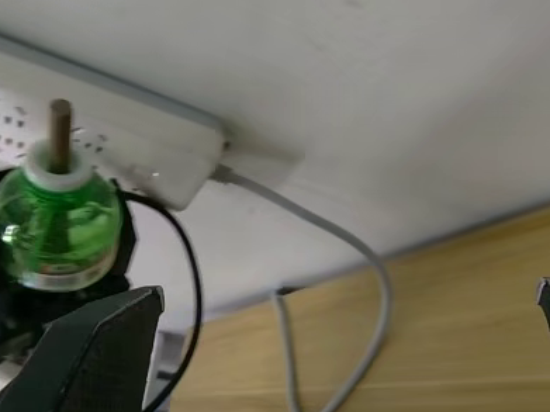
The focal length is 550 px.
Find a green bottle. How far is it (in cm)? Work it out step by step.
Position in the image: (56, 221)
Opposite edges: (4, 177), (107, 271)
Size in pixels = √((107 − 4)² + (271 − 177)²) = 139 px
Actual size ≈ 5.2 cm
Distance from the camera = focal length × actual size / size in pixels = 550 × 5.2 / 139 = 20.6 cm
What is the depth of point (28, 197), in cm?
19.2
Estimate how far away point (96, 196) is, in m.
0.20
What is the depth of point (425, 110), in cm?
28.0
